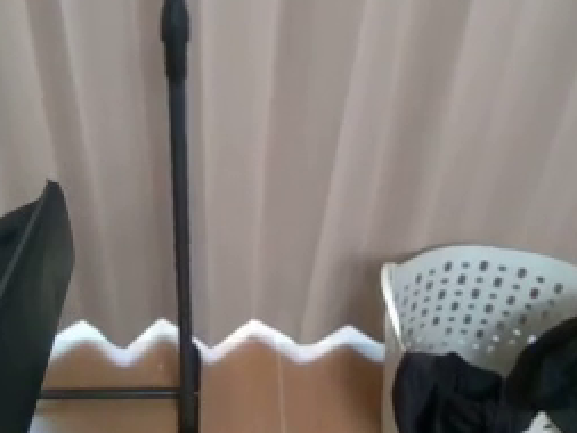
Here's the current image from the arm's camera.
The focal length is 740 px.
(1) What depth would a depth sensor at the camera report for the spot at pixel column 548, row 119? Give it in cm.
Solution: roughly 124 cm
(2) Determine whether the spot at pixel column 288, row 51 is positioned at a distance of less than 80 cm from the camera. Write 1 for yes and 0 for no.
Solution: 0
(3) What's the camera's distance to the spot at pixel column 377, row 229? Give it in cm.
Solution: roughly 140 cm
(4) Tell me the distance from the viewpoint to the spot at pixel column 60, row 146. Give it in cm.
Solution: roughly 122 cm
